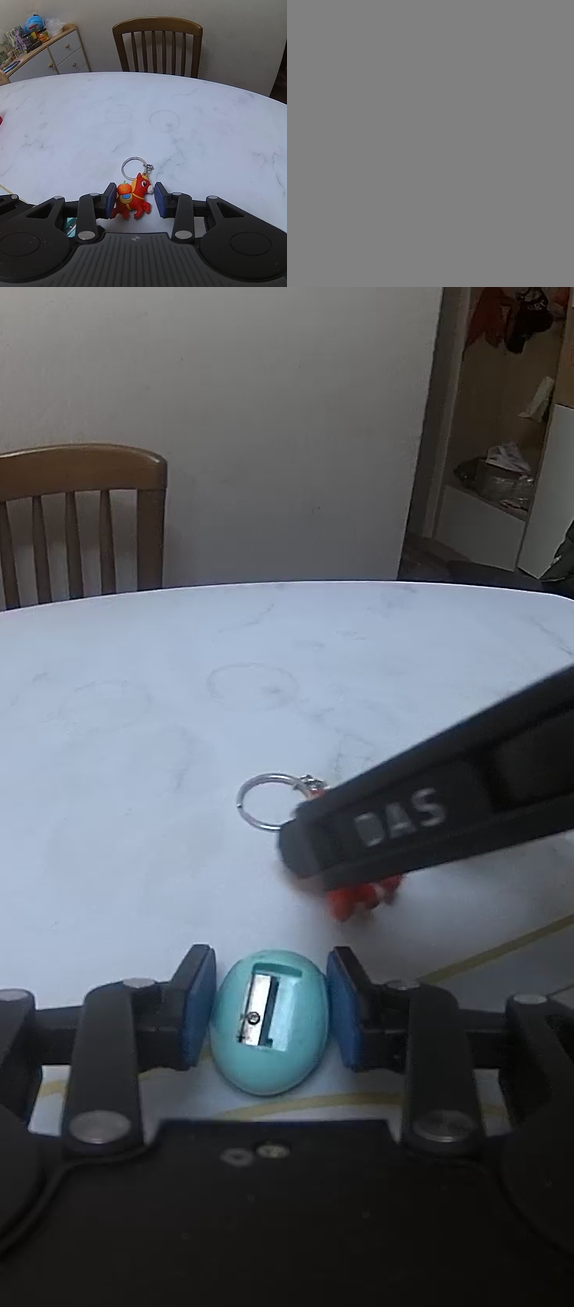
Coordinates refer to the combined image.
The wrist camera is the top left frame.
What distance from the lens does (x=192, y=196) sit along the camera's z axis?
0.166 m

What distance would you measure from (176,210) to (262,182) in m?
0.156

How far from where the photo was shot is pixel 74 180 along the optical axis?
0.190m

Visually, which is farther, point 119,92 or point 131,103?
point 119,92

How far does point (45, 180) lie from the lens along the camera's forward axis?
0.192 metres

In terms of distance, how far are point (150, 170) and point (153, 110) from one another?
0.338 feet

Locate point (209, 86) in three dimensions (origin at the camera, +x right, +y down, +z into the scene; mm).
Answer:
(125, -106, 279)

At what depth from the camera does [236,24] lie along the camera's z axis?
60.9 centimetres

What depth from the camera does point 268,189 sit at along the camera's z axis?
15.5 centimetres

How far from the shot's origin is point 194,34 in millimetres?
617

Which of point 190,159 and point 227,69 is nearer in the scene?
point 190,159

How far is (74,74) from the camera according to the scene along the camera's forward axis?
0.368m

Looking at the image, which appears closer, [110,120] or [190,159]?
[190,159]

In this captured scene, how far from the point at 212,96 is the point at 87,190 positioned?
24.4 cm

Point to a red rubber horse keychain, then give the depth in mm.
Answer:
(135,198), 149 mm

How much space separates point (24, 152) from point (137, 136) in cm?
19.5

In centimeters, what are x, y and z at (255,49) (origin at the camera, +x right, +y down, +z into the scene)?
(65.7, -54.6, 67.5)

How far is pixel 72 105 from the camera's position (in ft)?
0.939
